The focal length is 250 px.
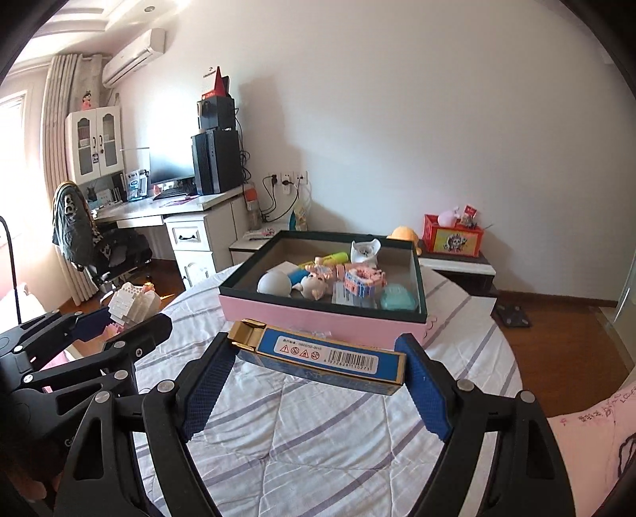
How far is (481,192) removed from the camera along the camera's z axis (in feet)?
3.900

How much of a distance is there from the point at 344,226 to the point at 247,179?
28.11 inches

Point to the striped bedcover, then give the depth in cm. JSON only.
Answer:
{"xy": [318, 437], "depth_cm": 19.2}

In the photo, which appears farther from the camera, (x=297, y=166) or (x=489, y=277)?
(x=297, y=166)

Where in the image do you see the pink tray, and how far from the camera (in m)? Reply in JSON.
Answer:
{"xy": [318, 318], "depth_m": 0.296}

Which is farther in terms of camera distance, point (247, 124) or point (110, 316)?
point (247, 124)

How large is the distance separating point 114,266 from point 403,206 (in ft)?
6.542

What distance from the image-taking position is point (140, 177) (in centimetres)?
166.5

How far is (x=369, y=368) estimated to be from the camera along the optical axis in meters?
0.094

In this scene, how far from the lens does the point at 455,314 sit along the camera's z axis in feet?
1.085

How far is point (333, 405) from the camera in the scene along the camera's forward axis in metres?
0.225

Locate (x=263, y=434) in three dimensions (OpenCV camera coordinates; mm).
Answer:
(-48, 155, 194)

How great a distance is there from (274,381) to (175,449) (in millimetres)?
224

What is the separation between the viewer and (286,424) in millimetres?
206

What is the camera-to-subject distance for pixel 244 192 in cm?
142.3

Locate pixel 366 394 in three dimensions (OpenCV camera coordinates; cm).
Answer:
(5.6, 13.0, 23.4)

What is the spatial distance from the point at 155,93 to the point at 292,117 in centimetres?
131.7

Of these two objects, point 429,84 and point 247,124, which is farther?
point 247,124

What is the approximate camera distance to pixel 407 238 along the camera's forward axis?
3.829 feet

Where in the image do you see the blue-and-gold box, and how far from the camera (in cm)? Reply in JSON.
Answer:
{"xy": [322, 358], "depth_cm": 9.8}
